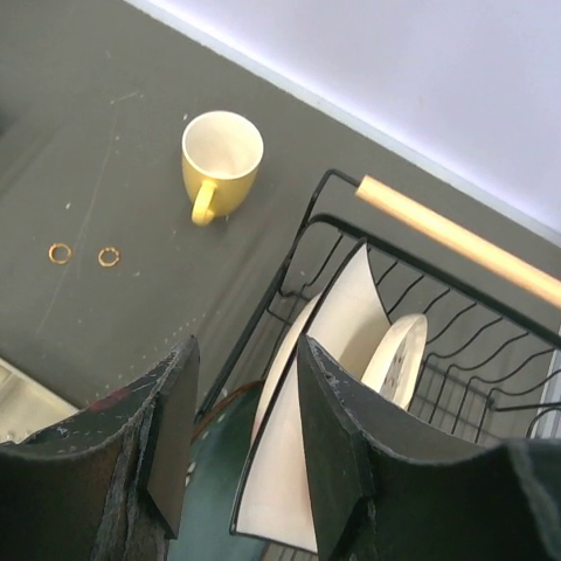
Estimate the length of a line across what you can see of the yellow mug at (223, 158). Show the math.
Physical size: about 10.9 cm
Edge pixels: (223, 111), (223, 215)
Apparent size = 215 - 111 = 104 px
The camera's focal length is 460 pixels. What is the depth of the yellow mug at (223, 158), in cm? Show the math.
Distance = focal length * physical size / apparent size = 460 * 10.9 / 104 = 48.2 cm
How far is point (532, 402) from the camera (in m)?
0.53
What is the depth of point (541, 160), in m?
0.56
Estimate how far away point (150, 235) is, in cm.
52.1
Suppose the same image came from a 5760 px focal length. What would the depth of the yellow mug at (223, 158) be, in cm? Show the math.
Distance = focal length * physical size / apparent size = 5760 * 10.9 / 104 = 603.7 cm
